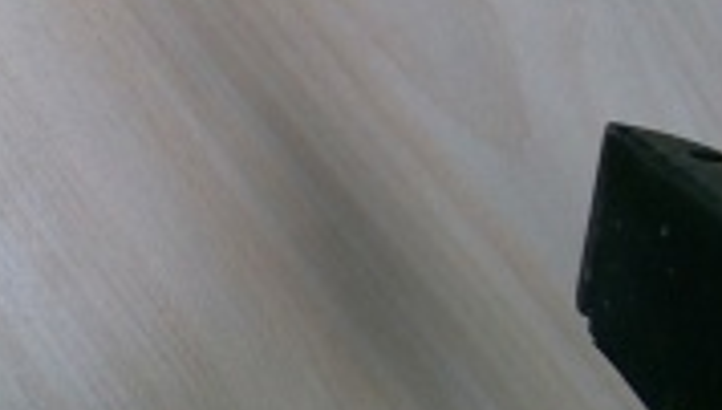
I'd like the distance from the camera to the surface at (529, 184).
Estimated at 18.2 centimetres.
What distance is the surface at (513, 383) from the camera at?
Roughly 18.7 centimetres from the viewpoint.
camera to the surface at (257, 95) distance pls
17.2 centimetres from the camera.
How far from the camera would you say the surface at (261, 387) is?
The surface at (261, 387) sits about 18.1 centimetres away.
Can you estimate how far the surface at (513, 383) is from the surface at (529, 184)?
It's about 3.9 centimetres.
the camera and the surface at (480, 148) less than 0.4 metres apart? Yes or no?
Yes.
